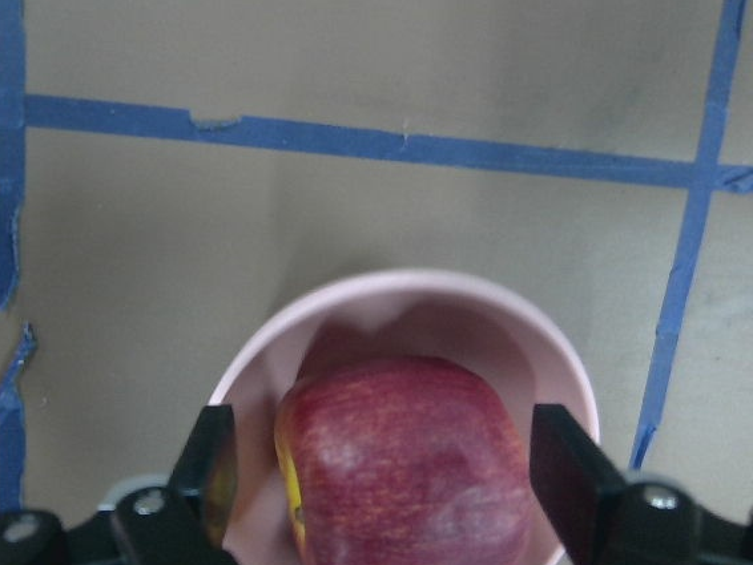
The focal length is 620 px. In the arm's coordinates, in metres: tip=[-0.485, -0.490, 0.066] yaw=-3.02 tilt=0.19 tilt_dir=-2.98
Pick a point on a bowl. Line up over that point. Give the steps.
Bowl: at (462, 318)
Going straight down, the gripper lands at: (376, 422)
Error right in the image ≈ 0.040 m
Error up in the image ≈ 0.015 m
Image right, in the arm's axes = (cos(yaw), sin(yaw)) = (cos(-3.02), sin(-3.02)) = (-0.993, -0.121)
Image up, in the arm's axes = (-sin(yaw), cos(yaw)) = (0.121, -0.993)
Move = error right · image right + error up · image up = 0.040 · (-0.993, -0.121) + 0.015 · (0.121, -0.993) = (-0.038, -0.020) m
New position = tip + move = (-0.485, -0.490) + (-0.038, -0.020) = (-0.523, -0.510) m
Distance to move = √((-0.038)² + (-0.020)²) = 0.043 m
Lined up before the move (within 0.02 m)? 0.043 ≥ 0.02, so no
